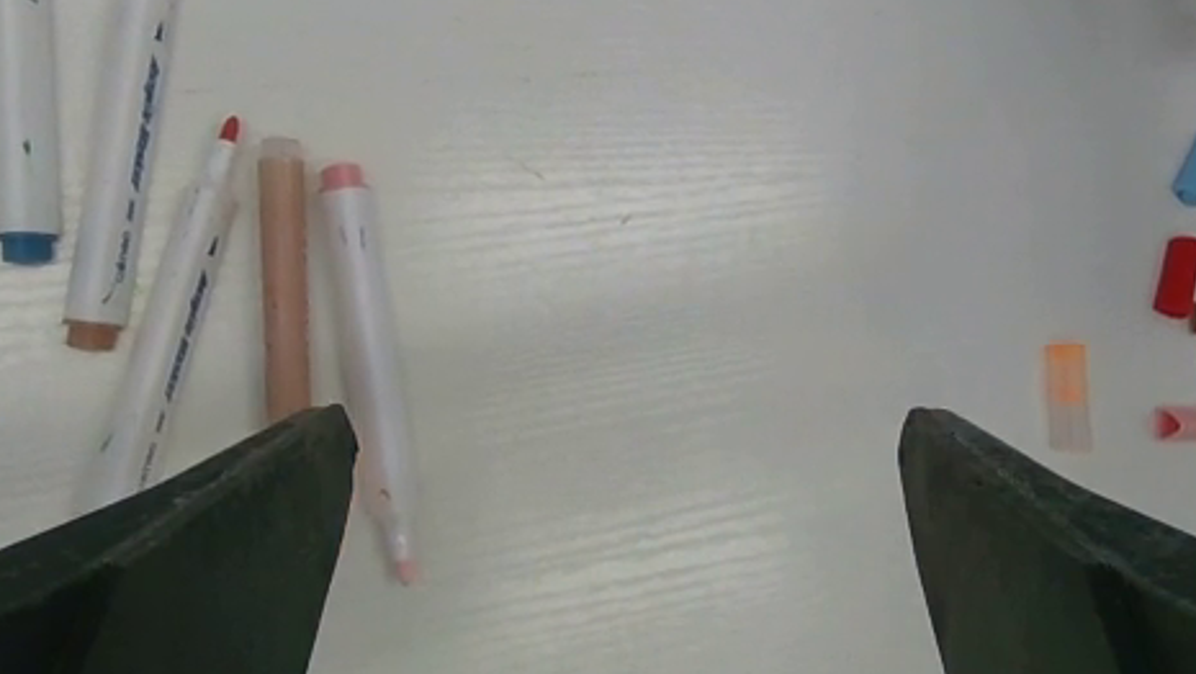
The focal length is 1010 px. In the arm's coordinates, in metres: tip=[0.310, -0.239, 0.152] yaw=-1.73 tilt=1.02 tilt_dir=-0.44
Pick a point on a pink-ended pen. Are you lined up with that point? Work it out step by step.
Pink-ended pen: pixel (387, 484)
Spot straight below the gripper: (442, 413)
Error right in the picture ≈ -0.015 m
Error up in the picture ≈ -0.019 m
Picture right, in the arm's axes = (cos(yaw), sin(yaw)) = (cos(-1.73), sin(-1.73)) = (-0.159, -0.987)
Picture up, in the arm's axes = (-sin(yaw), cos(yaw)) = (0.987, -0.159)
Move = error right * picture right + error up * picture up = -0.015 * (-0.159, -0.987) + (-0.019) * (0.987, -0.159) = (-0.016, 0.018) m
Goal = tip + move = (0.310, -0.239) + (-0.016, 0.018) = (0.294, -0.221) m
Length of the move = sqrt((-0.016)^2 + 0.018^2) = 0.024 m
Lined up (within 0.02 m)? 0.024 >= 0.02, so no
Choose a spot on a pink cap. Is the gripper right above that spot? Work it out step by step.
Pink cap: pixel (345, 173)
Spot straight below the gripper: (442, 413)
Error right in the picture ≈ -0.027 m
Error up in the picture ≈ 0.063 m
Picture right, in the arm's axes = (cos(yaw), sin(yaw)) = (cos(-1.73), sin(-1.73)) = (-0.159, -0.987)
Picture up, in the arm's axes = (-sin(yaw), cos(yaw)) = (0.987, -0.159)
Move = error right * picture right + error up * picture up = -0.027 * (-0.159, -0.987) + 0.063 * (0.987, -0.159) = (0.066, 0.017) m
Goal = tip + move = (0.310, -0.239) + (0.066, 0.017) = (0.376, -0.222) m
Length of the move = sqrt(0.066^2 + 0.017^2) = 0.068 m
Lined up (within 0.02 m)? 0.068 >= 0.02, so no
